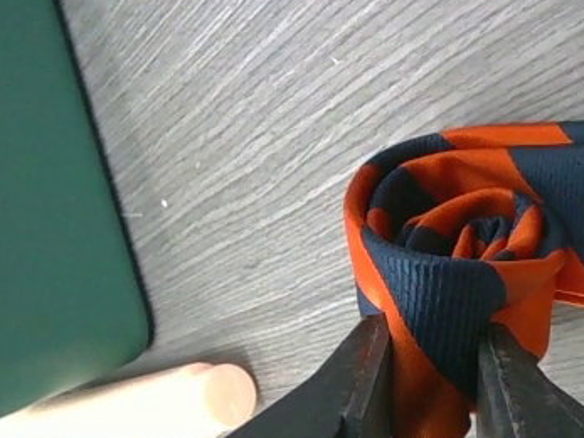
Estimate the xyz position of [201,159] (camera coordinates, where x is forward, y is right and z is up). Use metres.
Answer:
(0.293, -0.033, 0.023)

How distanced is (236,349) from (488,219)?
167mm

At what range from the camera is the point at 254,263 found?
27.8 centimetres

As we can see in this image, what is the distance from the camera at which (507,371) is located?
10.8 cm

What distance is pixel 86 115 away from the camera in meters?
0.353

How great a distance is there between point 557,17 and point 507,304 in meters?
0.070

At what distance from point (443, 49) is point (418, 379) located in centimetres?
9.3

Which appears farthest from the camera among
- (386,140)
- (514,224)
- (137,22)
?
(137,22)

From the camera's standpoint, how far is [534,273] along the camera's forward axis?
0.133m

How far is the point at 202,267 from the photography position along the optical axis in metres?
0.310

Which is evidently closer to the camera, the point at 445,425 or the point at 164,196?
the point at 445,425

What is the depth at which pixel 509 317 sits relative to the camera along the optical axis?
0.132m

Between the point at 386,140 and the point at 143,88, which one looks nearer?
the point at 386,140

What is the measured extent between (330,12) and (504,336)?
4.90 inches

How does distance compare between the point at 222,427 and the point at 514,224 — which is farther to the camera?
the point at 222,427

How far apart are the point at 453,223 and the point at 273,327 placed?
0.434 ft

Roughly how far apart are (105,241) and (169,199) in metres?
0.046

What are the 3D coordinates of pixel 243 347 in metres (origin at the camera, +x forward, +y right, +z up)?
(0.299, -0.018, -0.052)

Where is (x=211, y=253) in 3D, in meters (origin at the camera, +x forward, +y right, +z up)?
(0.303, -0.030, -0.014)

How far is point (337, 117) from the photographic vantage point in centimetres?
22.4

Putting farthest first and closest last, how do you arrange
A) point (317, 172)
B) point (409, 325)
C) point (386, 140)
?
point (317, 172)
point (386, 140)
point (409, 325)

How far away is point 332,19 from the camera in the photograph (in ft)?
0.712

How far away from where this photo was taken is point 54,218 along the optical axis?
1.094 ft
